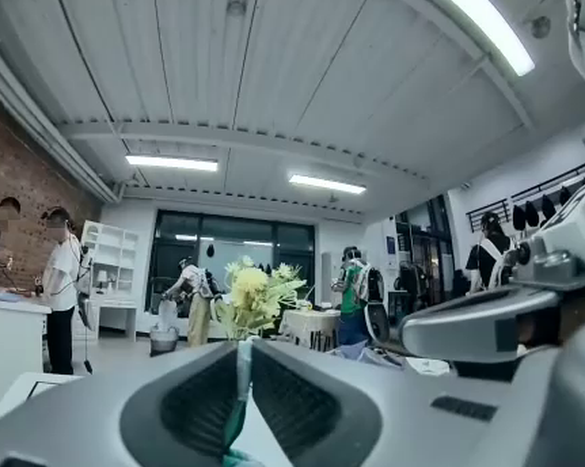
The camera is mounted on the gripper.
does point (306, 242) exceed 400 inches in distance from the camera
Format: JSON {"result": false}
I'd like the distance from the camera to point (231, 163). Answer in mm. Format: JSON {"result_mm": 2984}
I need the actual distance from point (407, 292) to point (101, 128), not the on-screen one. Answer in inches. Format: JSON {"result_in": 264.0}
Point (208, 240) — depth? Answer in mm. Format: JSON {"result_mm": 3983}
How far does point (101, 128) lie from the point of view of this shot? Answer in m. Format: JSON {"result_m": 1.647}
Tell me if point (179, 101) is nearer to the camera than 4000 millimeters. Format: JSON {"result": true}
